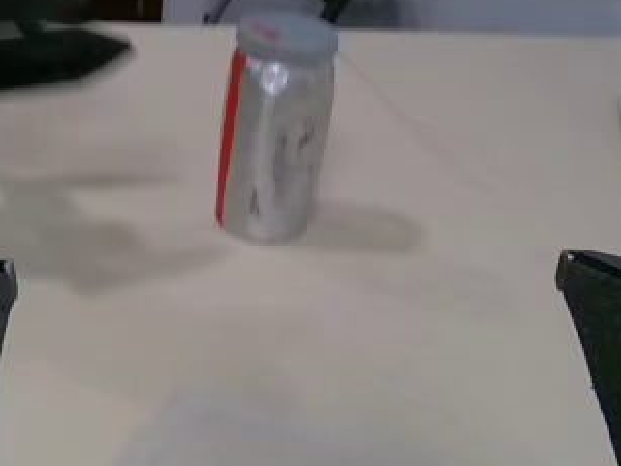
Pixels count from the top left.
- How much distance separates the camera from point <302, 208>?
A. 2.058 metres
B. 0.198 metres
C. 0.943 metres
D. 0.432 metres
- D. 0.432 metres
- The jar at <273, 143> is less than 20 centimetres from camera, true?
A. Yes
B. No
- B. No
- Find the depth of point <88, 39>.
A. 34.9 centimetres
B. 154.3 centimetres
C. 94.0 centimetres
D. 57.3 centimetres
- A. 34.9 centimetres
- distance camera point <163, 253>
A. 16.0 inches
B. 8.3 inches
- A. 16.0 inches
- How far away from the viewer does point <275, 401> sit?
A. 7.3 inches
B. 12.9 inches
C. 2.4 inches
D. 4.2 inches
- B. 12.9 inches
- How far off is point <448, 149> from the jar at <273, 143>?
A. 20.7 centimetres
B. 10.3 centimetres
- A. 20.7 centimetres
